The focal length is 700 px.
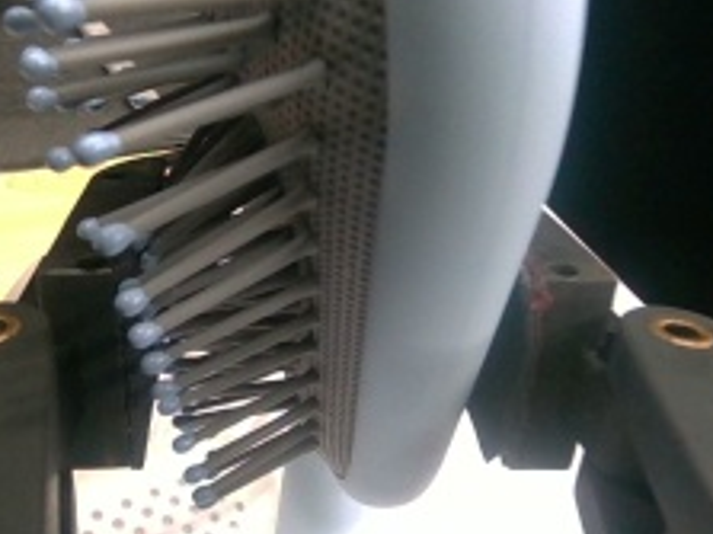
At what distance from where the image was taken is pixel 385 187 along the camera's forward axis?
0.216 ft

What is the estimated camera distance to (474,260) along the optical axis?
7.0 cm

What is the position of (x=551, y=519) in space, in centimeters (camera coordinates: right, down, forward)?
(8.9, 11.8, 33.8)

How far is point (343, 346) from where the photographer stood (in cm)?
8.2

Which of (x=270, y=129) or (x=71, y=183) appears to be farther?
(x=71, y=183)

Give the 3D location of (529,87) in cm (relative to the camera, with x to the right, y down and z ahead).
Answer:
(1.4, -1.5, 6.0)

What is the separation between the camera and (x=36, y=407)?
63 millimetres

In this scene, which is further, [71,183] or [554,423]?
[71,183]

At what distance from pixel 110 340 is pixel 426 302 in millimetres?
37

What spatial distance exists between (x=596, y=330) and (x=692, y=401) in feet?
0.061

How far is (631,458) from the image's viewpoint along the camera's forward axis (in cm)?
8.1

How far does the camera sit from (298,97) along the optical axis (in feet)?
0.228

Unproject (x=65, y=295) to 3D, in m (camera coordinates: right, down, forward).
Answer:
(-0.034, 0.003, 0.078)

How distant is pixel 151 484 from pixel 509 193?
0.228m

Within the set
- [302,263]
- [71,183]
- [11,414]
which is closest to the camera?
[11,414]

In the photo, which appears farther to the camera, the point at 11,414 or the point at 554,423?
the point at 554,423

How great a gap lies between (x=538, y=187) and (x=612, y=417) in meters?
0.032

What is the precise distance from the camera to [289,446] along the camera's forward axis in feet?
0.313

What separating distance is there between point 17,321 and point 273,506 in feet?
0.714

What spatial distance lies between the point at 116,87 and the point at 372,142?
0.084 feet

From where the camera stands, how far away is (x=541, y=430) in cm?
9.3

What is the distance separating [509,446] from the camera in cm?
9.4

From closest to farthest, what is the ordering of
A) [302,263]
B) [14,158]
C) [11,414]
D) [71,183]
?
1. [11,414]
2. [302,263]
3. [71,183]
4. [14,158]
